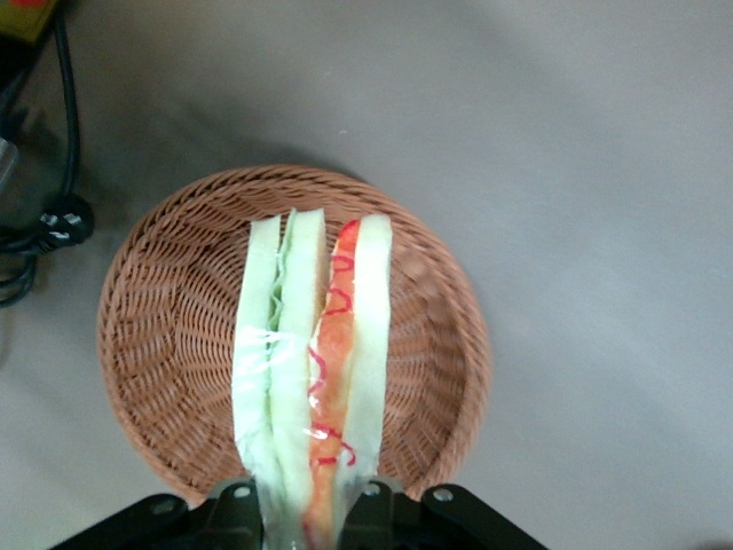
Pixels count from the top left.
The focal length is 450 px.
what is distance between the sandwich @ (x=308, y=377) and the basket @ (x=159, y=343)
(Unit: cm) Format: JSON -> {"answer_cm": 28.6}
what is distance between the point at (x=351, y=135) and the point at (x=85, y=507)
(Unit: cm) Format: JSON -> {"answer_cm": 43.4}
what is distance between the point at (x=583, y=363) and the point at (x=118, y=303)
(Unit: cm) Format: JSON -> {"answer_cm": 36.1}
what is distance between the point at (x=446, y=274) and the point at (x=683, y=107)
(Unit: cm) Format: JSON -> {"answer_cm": 20.4}
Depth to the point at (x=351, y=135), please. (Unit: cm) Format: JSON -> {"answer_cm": 33.6}
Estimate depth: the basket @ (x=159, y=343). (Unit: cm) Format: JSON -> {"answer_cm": 35.8}
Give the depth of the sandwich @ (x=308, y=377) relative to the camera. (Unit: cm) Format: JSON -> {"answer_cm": 11.9}
